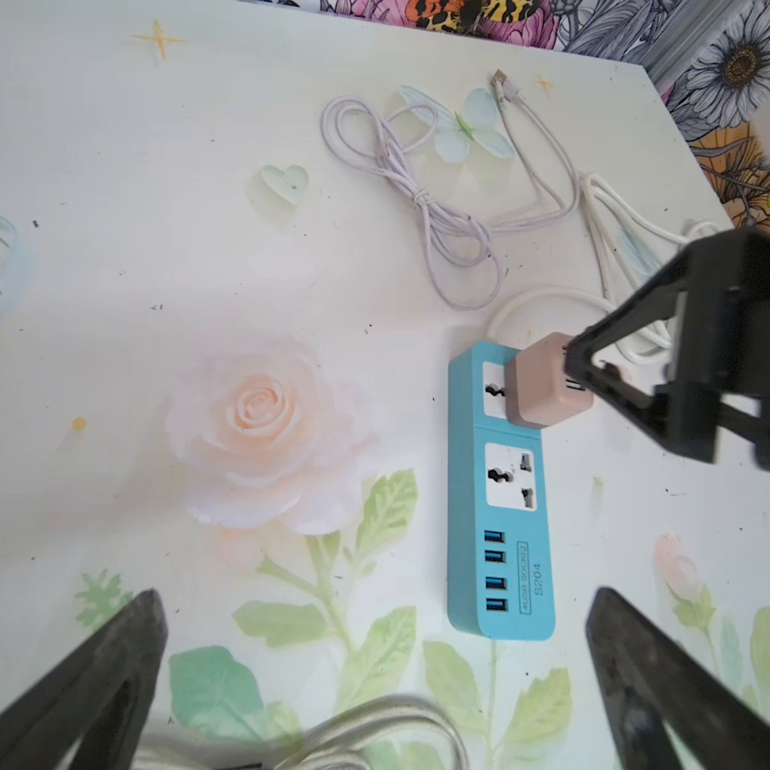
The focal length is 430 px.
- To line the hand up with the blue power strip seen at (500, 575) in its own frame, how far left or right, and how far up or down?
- 6.3cm right and 10.8cm down
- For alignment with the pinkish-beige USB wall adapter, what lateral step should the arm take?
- 9.1cm right
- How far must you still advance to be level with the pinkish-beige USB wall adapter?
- 14.4cm
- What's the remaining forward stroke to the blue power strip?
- 9.9cm
